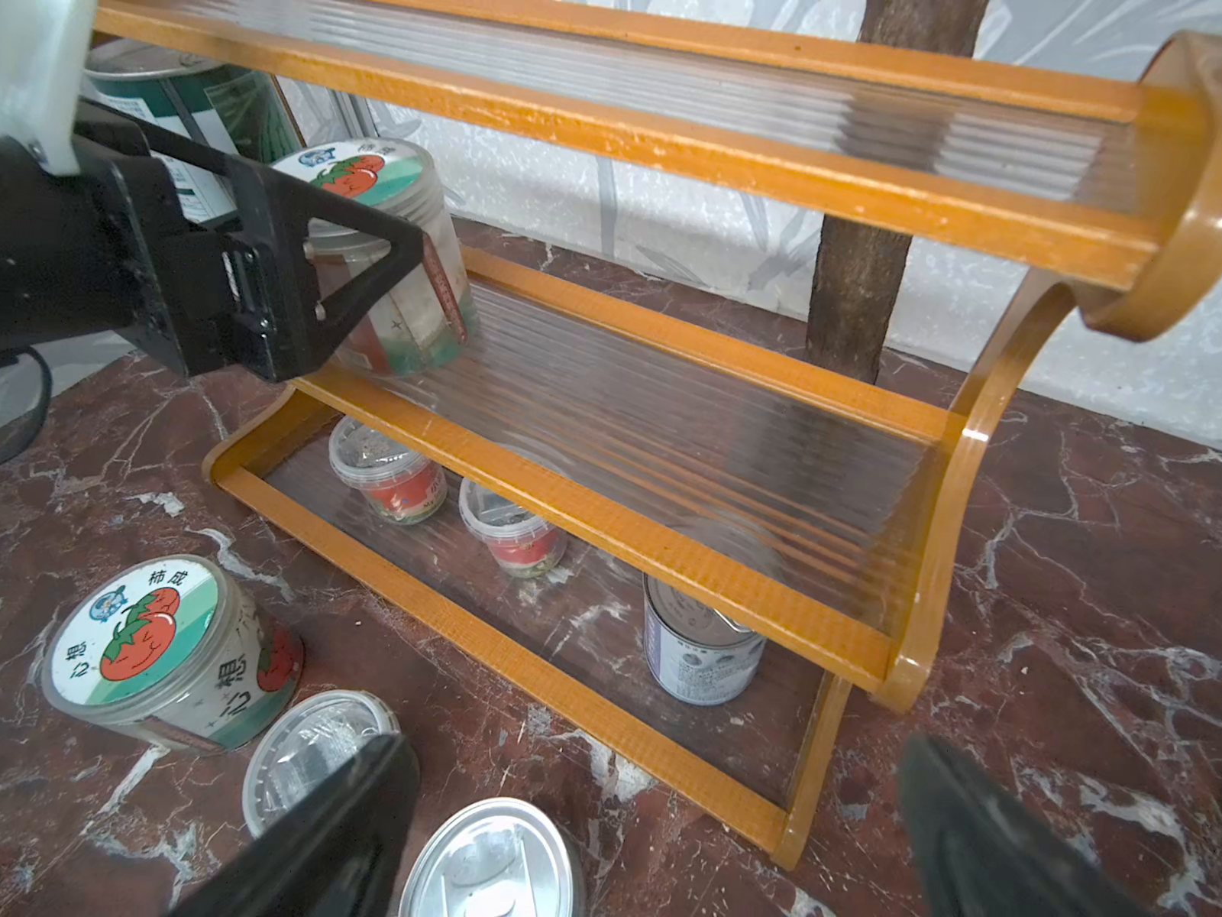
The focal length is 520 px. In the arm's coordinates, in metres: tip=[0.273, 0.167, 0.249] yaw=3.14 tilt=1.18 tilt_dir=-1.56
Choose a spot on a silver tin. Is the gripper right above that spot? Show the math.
Silver tin: pixel (496, 864)
Spot straight below the gripper: (666, 880)
Offset right in the image ≈ -0.077 m
Offset up in the image ≈ 0.000 m
Image right, in the arm's axes = (cos(yaw), sin(yaw)) = (cos(3.14), sin(3.14)) = (-1.000, 0.002)
Image up, in the arm's axes = (-sin(yaw), cos(yaw)) = (-0.002, -1.000)
Move = offset right × image right + offset up × image up = -0.077 × (-1.000, 0.002) + 0.000 × (-0.002, -1.000) = (0.077, 0.000) m
New position = tip + move = (0.273, 0.167) + (0.077, 0.000) = (0.350, 0.167) m
Distance to move = √(0.077² + 0.000²) = 0.077 m
Lined up (within 0.02 m)? 0.077 ≥ 0.02, so no
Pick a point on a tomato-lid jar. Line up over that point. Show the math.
Tomato-lid jar: pixel (169, 663)
Spot straight below the gripper: (666, 880)
Offset right in the image ≈ -0.252 m
Offset up in the image ≈ 0.073 m
Image right, in the arm's axes = (cos(yaw), sin(yaw)) = (cos(3.14), sin(3.14)) = (-1.000, 0.002)
Image up, in the arm's axes = (-sin(yaw), cos(yaw)) = (-0.002, -1.000)
Move = offset right × image right + offset up × image up = -0.252 × (-1.000, 0.002) + 0.073 × (-0.002, -1.000) = (0.252, -0.074) m
New position = tip + move = (0.273, 0.167) + (0.252, -0.074) = (0.525, 0.093) m
Distance to move = √(0.252² + (-0.074)²) = 0.263 m
Lined up already (within 0.02 m)? 0.263 ≥ 0.02, so no
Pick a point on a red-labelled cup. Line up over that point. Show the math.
Red-labelled cup: pixel (399, 479)
Spot straight below the gripper: (666, 880)
Offset right in the image ≈ -0.178 m
Offset up in the image ≈ 0.194 m
Image right, in the arm's axes = (cos(yaw), sin(yaw)) = (cos(3.14), sin(3.14)) = (-1.000, 0.002)
Image up, in the arm's axes = (-sin(yaw), cos(yaw)) = (-0.002, -1.000)
Move = offset right × image right + offset up × image up = -0.178 × (-1.000, 0.002) + 0.194 × (-0.002, -1.000) = (0.178, -0.194) m
New position = tip + move = (0.273, 0.167) + (0.178, -0.194) = (0.451, -0.027) m
Distance to move = √(0.178² + (-0.194)²) = 0.263 m
Lined up already (within 0.02 m)? 0.263 ≥ 0.02, so no
